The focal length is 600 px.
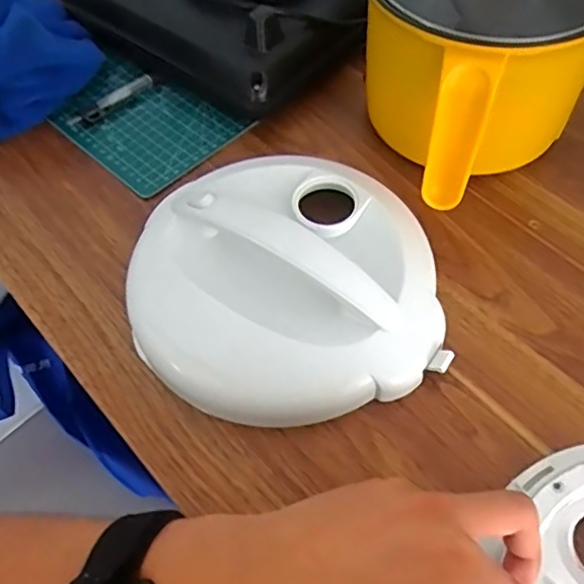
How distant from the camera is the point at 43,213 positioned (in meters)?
0.473

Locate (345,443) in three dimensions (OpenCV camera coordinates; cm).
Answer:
(3.1, 8.9, 35.5)

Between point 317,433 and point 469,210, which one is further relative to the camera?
point 469,210

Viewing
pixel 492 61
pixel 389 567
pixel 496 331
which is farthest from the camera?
pixel 496 331

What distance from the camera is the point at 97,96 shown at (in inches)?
20.79

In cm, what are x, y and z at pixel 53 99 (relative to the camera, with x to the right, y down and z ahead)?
(-20.7, -16.6, 52.2)

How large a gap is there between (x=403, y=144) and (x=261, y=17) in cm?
14.8

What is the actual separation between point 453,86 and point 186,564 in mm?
294

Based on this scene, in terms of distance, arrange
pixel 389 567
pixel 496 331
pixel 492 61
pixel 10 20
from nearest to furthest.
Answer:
pixel 389 567 → pixel 492 61 → pixel 496 331 → pixel 10 20

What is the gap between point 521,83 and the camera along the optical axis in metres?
0.378

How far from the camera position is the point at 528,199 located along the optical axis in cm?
45.0

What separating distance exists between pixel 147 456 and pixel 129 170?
0.786 feet

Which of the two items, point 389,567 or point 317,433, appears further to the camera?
point 317,433

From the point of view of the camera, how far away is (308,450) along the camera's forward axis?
1.159 feet

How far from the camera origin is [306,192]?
0.421 m

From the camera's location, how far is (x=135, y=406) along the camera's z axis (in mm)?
375

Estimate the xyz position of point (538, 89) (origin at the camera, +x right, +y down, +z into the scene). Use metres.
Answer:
(0.162, -0.133, 0.396)

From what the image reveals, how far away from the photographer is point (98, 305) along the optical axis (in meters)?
0.414

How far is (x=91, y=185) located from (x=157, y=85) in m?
0.115

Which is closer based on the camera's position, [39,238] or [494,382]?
[494,382]

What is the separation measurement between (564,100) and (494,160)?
0.208ft

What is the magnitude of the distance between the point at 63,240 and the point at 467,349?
0.297 metres

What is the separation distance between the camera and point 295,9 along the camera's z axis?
0.504 m
